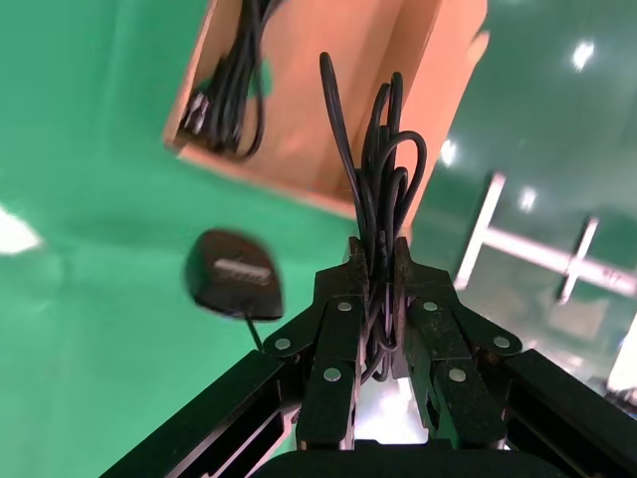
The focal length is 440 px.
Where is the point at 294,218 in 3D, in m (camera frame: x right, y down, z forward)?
(-0.023, -0.020, 0.432)

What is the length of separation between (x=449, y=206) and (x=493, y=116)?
129 mm

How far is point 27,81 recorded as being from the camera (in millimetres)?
300

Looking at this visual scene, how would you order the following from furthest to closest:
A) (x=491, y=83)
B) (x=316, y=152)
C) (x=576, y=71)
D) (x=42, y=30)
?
(x=576, y=71)
(x=491, y=83)
(x=316, y=152)
(x=42, y=30)

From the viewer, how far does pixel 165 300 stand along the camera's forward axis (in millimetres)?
388

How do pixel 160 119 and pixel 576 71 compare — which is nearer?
pixel 160 119

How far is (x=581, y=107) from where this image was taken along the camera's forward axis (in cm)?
63.8

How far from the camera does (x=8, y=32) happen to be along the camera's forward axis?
0.289 metres

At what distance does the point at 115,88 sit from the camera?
32.7cm

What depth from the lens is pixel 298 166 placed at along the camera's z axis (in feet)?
1.384

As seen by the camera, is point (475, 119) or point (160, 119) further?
point (475, 119)

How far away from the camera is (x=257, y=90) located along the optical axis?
0.378m

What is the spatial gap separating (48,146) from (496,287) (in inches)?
23.07

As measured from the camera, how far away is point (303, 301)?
46.4 centimetres

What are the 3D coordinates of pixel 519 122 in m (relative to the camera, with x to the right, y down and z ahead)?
(0.272, -0.158, 0.571)

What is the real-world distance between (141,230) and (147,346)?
0.105m

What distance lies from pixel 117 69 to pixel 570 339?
0.893 m

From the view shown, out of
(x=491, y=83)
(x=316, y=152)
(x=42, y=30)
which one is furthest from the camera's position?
(x=491, y=83)

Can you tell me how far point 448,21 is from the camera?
16.13 inches

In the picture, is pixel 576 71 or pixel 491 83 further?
pixel 576 71

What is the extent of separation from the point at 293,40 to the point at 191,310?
0.846ft

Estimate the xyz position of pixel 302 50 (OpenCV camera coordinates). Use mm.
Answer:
(-14, -169, 392)

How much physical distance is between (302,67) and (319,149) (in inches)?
3.04
